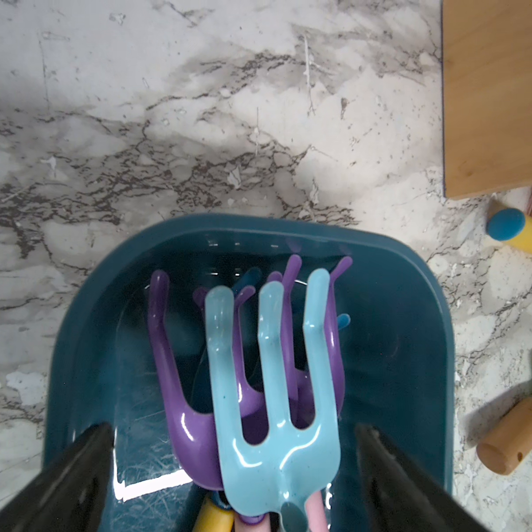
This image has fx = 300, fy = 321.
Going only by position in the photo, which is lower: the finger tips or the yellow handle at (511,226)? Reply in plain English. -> The finger tips are lower in the photo.
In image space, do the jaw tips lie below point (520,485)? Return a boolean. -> False.
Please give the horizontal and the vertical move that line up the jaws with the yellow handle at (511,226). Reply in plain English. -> Shift 221 millimetres to the right and 12 millimetres up.
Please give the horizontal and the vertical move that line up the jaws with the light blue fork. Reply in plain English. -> Shift 15 millimetres to the right and 25 millimetres down.
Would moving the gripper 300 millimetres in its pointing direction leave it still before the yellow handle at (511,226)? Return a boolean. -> false
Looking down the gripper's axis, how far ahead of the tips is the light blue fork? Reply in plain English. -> 5 millimetres forward.
